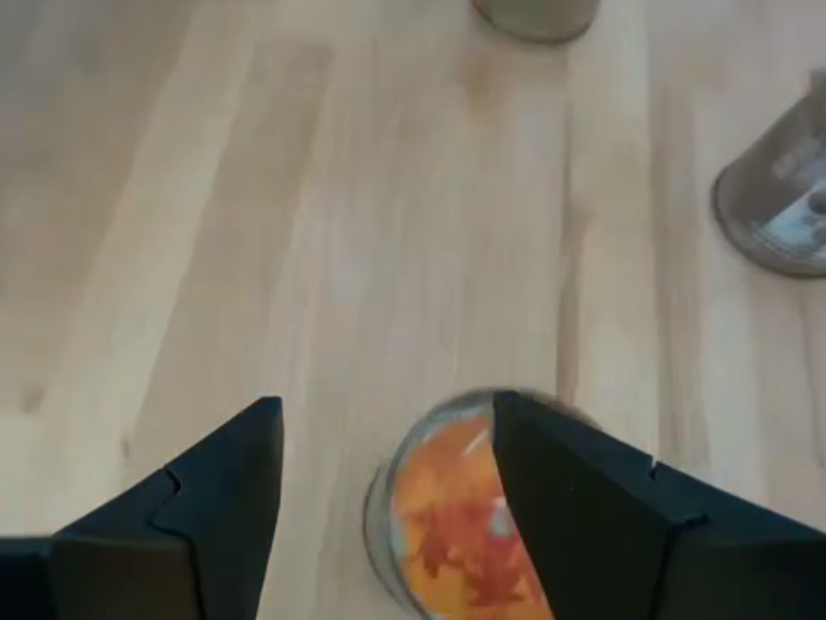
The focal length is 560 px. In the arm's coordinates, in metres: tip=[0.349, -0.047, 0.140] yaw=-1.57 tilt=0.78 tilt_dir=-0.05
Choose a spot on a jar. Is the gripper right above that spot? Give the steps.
Jar: pixel (449, 515)
Spot straight below the gripper: (340, 500)
Error right in the image ≈ 0.029 m
Error up in the image ≈ -0.013 m
Image right, in the arm's axes = (cos(yaw), sin(yaw)) = (cos(-1.57), sin(-1.57)) = (0.001, -1.000)
Image up, in the arm's axes = (-sin(yaw), cos(yaw)) = (1.000, 0.001)
Move = error right × image right + error up × image up = 0.029 × (0.001, -1.000) + (-0.013) × (1.000, 0.001) = (-0.013, -0.029) m
New position = tip + move = (0.349, -0.047) + (-0.013, -0.029) = (0.336, -0.076) m
Length of the move = √((-0.013)² + (-0.029)²) = 0.032 m
Lined up (within 0.02 m)? 0.032 ≥ 0.02, so no
